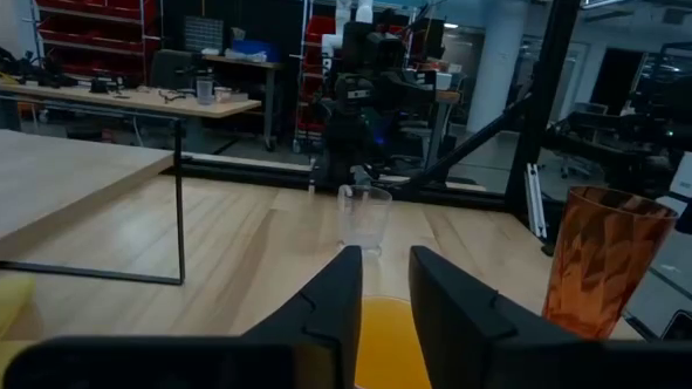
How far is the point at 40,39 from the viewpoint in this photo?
3.892m

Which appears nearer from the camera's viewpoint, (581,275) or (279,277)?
(581,275)

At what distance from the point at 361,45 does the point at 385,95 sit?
0.374 ft

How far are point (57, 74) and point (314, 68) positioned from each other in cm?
240.3

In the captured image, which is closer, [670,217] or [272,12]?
[670,217]

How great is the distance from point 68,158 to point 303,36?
430.6 cm

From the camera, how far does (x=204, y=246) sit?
49.9 centimetres

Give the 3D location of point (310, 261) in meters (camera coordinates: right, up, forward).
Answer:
(-0.045, -0.088, 0.494)

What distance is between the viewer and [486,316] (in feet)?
0.212

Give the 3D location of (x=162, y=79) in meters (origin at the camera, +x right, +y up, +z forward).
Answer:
(-1.467, 0.920, 3.077)

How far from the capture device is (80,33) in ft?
12.884

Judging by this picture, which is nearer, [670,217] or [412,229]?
[670,217]

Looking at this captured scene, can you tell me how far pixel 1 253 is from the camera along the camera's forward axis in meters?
0.191

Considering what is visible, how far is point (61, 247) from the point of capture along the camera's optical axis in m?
0.456

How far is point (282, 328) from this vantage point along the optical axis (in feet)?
0.202

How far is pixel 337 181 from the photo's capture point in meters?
0.745

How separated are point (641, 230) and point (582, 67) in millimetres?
5216
